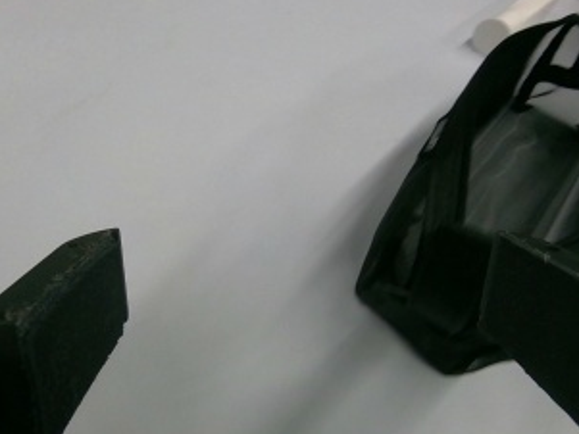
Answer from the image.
### Checking: how far is the point at (210, 319) from my camera right now, in mm?
187 millimeters

### Checking: how far is the point at (562, 58) from my camera right now, in mm?
257 millimeters

### Checking: how far is the point at (549, 367) from my camera right now, in mm?
81 millimeters

### Checking: how far is the point at (174, 114) from my camera right now, in mm?
257 millimeters

### Checking: how far is the point at (193, 248) from my camera right now, in mm?
207 millimeters

### Checking: how far is the point at (135, 287) from my camera right now, in mm?
193 millimeters

